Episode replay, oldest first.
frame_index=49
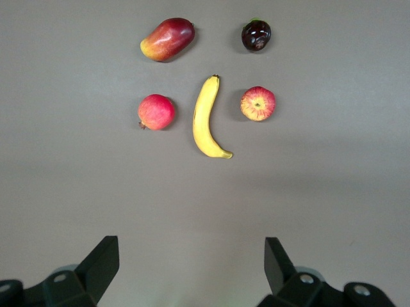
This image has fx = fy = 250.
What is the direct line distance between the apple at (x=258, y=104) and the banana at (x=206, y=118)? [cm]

11.8

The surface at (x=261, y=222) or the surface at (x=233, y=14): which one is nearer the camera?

surface at (x=233, y=14)

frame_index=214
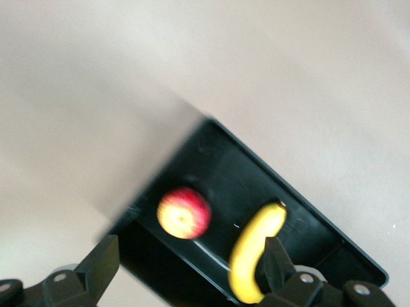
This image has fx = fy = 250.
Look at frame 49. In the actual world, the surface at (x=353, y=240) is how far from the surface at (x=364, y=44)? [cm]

46.6

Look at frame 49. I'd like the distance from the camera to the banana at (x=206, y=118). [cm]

55.6

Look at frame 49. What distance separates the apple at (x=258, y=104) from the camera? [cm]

51.3

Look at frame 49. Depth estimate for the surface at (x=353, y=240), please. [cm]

62.3

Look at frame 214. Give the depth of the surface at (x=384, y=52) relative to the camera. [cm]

36.0

